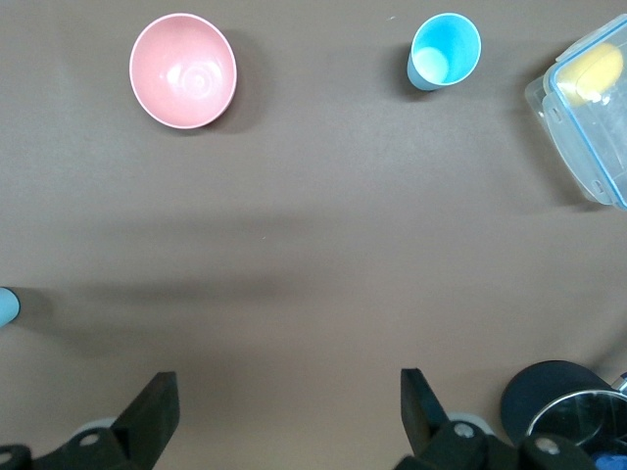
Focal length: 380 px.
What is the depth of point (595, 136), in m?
0.427
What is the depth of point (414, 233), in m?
0.535
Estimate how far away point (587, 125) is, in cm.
42.6
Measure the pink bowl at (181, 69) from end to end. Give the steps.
Physical size ≈ 13.0 cm
Edges: (143, 31), (222, 110)
Size in the image = √((222 - 143)² + (110 - 31)²) = 112 px
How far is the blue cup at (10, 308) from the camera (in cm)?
57.6
